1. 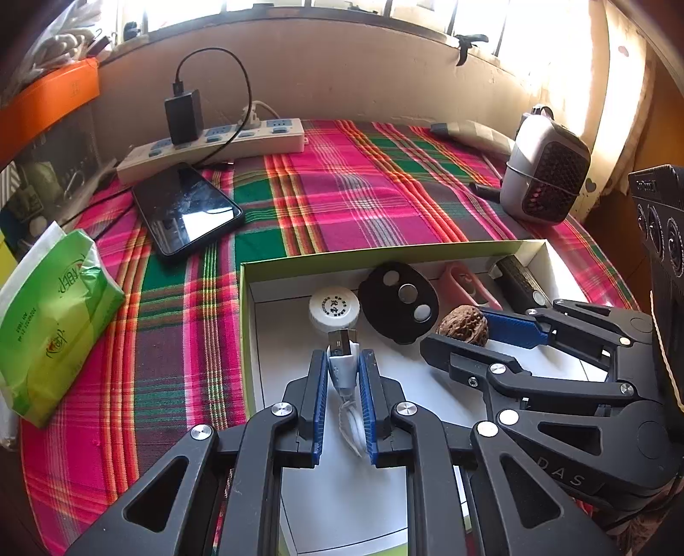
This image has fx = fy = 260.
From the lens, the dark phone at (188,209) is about 8 inches away.
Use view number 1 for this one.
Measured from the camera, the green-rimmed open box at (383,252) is 6 inches away.
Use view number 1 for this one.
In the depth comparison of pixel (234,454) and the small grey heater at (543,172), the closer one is pixel (234,454).
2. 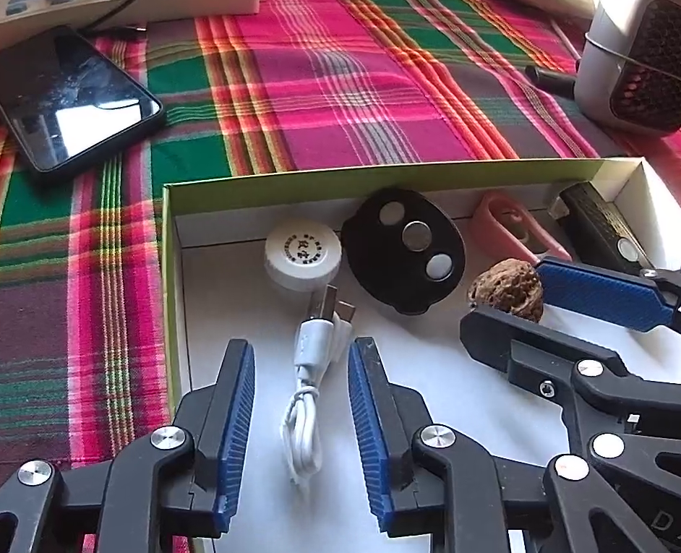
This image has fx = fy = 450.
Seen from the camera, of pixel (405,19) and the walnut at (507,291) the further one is pixel (405,19).
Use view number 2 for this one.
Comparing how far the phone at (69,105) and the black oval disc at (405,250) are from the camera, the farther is the phone.
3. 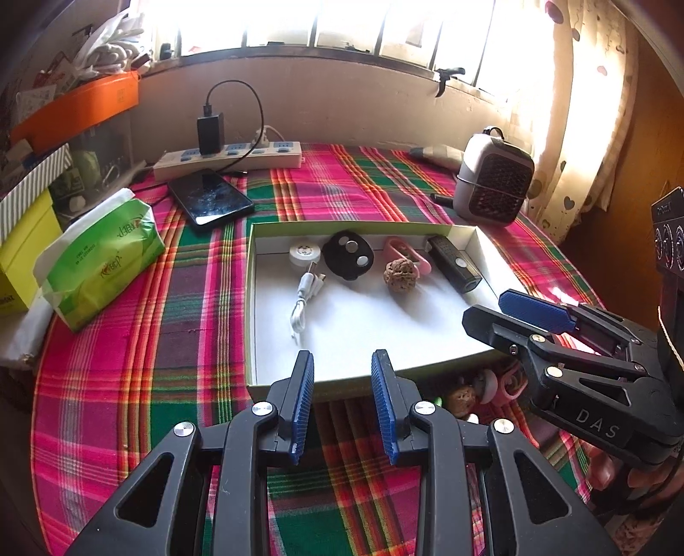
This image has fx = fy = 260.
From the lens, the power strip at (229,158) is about 14 inches away.
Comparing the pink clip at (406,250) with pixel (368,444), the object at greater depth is the pink clip at (406,250).
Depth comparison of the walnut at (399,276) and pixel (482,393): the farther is the walnut at (399,276).
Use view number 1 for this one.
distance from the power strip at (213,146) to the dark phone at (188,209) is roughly 5 inches
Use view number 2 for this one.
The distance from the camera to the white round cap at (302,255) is 6 inches.
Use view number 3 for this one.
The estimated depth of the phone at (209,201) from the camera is 11 inches.
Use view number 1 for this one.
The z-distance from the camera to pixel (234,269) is 7 inches.
